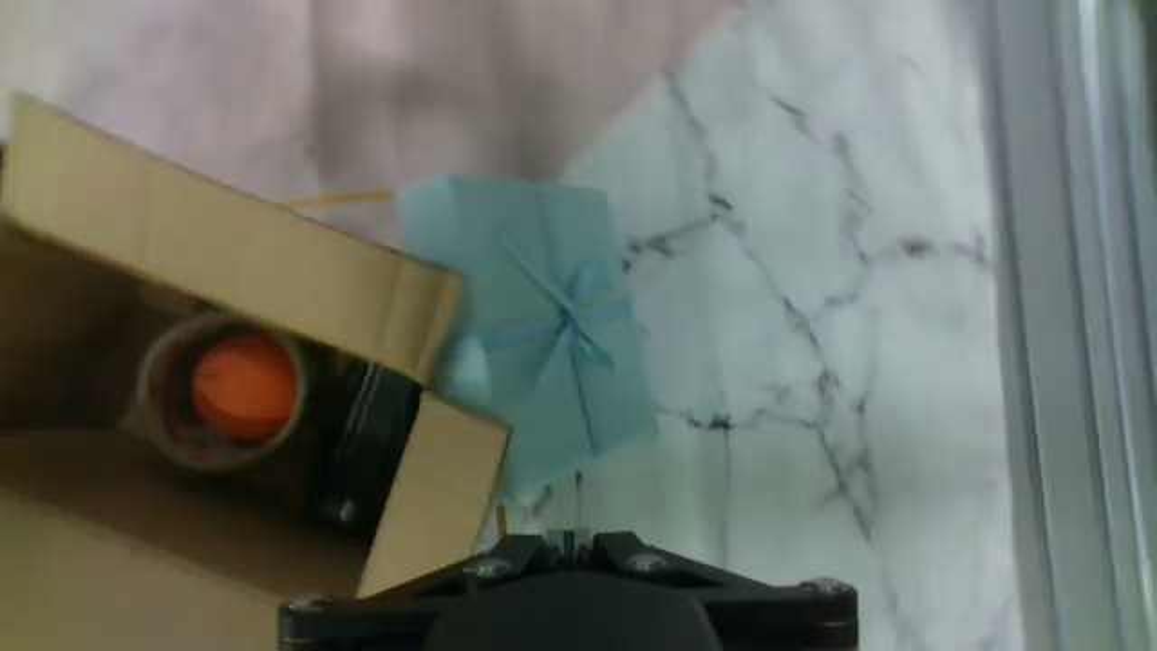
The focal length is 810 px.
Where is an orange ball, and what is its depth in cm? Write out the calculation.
Location: (246, 377)
Endpoints: (245, 335), (245, 445)
Span in pixels = 445 - 335 = 110 px
Actual span ≈ 6.1 cm
Distance from the camera = focal length · actual span / span in pixels = 810 · 6.1 / 110 = 44.9 cm
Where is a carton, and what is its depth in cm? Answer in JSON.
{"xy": [154, 552], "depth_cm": 35.8}
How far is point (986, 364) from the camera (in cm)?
51.7
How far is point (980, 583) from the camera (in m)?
0.51
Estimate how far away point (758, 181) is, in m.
0.52
